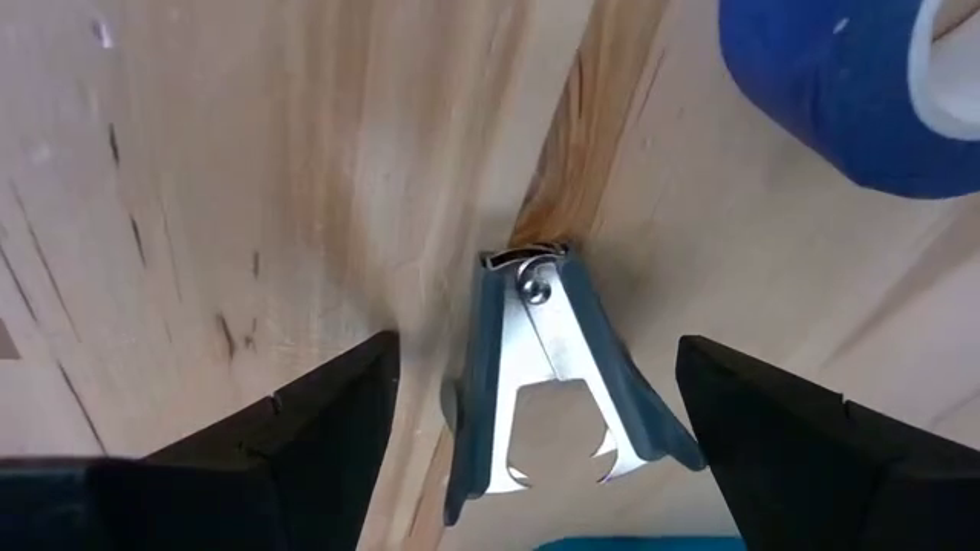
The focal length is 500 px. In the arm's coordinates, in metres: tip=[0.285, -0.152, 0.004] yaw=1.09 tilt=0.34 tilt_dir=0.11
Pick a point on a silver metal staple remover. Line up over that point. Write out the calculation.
Silver metal staple remover: at (542, 335)
Where the gripper would land: (531, 345)
Error right in the image ≈ -0.003 m
Error up in the image ≈ 0.019 m
Image right, in the arm's axes = (cos(yaw), sin(yaw)) = (cos(1.09), sin(1.09)) = (0.462, 0.887)
Image up, in the arm's axes = (-sin(yaw), cos(yaw)) = (-0.887, 0.462)
Move = error right × image right + error up × image up = -0.003 × (0.462, 0.887) + 0.019 × (-0.887, 0.462) = (-0.018, 0.006) m
Target = tip + move = (0.285, -0.152) + (-0.018, 0.006) = (0.267, -0.146) m
Distance to move = √((-0.018)² + 0.006²) = 0.019 m
Lined up before the move (within 0.02 m)? 0.019 < 0.02, so yes
